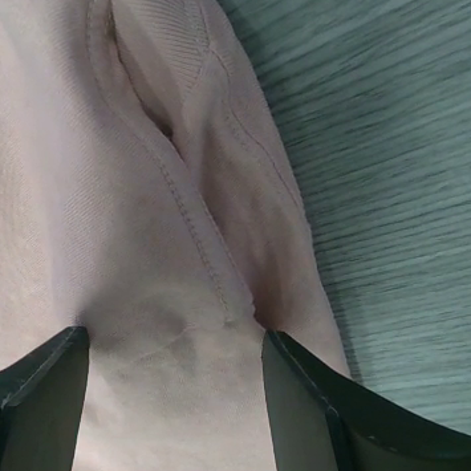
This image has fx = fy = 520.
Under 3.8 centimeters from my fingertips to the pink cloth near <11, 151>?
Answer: No.
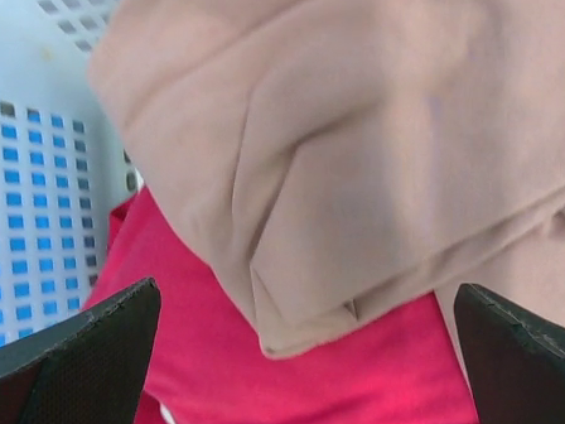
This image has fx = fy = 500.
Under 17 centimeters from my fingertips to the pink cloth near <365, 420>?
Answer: Yes.
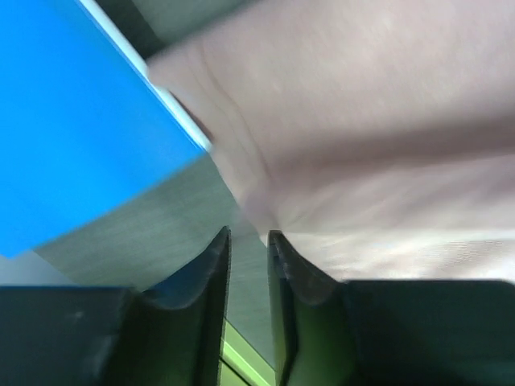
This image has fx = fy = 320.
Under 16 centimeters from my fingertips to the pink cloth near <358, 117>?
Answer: Yes.
